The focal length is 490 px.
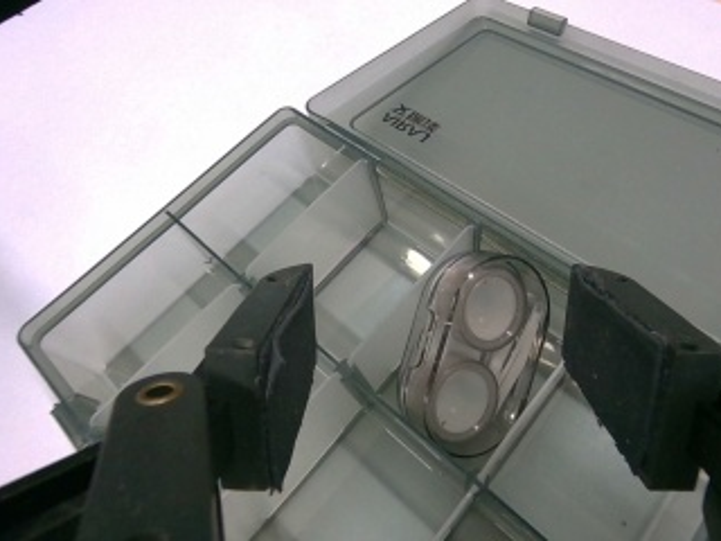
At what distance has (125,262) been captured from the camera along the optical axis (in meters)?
0.19

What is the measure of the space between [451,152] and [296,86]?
0.338 ft

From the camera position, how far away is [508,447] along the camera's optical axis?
6.01 inches

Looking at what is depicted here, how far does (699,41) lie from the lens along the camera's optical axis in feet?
0.76

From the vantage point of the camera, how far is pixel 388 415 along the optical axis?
6.83 inches

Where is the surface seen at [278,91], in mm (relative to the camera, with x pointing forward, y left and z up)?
(271, 44, 98)

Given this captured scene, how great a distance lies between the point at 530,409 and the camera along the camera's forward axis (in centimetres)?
15.5

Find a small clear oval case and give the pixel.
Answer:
(474, 348)

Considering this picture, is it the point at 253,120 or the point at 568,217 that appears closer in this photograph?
the point at 568,217

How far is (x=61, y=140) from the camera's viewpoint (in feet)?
0.93

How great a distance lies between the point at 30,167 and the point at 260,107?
129 millimetres

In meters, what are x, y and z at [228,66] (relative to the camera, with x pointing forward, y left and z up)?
(0.289, 0.075, 0.118)

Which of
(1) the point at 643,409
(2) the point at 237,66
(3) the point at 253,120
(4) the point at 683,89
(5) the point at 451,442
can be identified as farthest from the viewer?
(2) the point at 237,66

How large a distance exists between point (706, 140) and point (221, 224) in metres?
0.21

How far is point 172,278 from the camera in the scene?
0.21 meters

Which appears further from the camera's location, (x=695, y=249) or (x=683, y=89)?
(x=683, y=89)

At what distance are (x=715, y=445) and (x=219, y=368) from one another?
0.06m

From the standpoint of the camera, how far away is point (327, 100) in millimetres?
232
